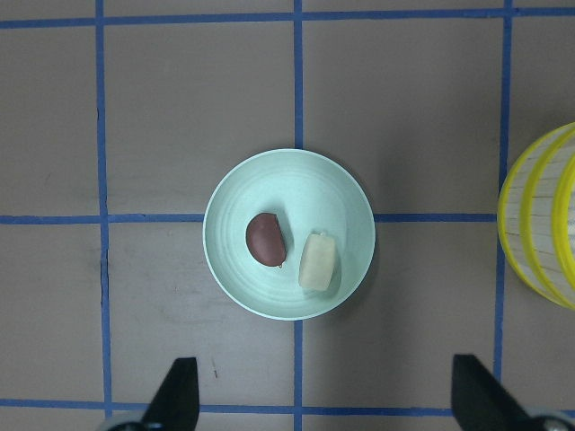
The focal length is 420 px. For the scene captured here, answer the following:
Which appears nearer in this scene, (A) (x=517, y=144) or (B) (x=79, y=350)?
(A) (x=517, y=144)

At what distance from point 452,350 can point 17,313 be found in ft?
1.79

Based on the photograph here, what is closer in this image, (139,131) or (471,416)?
(471,416)

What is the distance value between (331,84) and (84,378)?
18.90 inches

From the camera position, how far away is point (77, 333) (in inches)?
20.65

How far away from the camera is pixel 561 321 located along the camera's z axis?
495mm

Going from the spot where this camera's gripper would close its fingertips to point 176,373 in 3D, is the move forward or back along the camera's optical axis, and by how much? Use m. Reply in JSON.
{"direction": "back", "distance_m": 0.028}

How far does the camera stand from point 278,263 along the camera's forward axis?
472mm

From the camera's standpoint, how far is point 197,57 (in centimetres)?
50.1

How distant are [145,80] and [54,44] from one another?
122mm

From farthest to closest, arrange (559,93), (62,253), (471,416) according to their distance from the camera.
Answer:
(62,253), (559,93), (471,416)

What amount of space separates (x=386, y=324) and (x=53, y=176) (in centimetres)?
45.0

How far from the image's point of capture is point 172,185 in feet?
1.67

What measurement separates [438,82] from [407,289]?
0.25 metres

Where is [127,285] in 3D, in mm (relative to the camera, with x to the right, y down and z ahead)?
(-205, 89, 518)

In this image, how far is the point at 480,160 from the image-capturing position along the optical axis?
0.49 meters

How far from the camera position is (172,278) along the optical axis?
515mm

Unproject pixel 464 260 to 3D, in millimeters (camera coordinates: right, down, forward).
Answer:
(207, 55, 497)

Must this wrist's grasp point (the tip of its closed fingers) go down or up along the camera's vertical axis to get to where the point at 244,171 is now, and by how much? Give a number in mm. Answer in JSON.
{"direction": "up", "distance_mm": 110}

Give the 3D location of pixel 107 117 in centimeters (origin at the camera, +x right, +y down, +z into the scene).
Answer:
(-22.6, -12.0, 50.9)

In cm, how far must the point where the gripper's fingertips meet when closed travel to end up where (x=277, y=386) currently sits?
38.9

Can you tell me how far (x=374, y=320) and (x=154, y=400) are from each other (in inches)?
16.55

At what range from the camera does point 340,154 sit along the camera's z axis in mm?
499

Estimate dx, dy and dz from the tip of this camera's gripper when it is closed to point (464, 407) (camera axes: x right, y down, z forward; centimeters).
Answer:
(4.5, 0.5, -2.3)

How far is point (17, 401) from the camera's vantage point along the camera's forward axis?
53.3 centimetres

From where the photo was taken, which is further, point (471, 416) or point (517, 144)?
point (517, 144)

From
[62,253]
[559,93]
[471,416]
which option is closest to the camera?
[471,416]
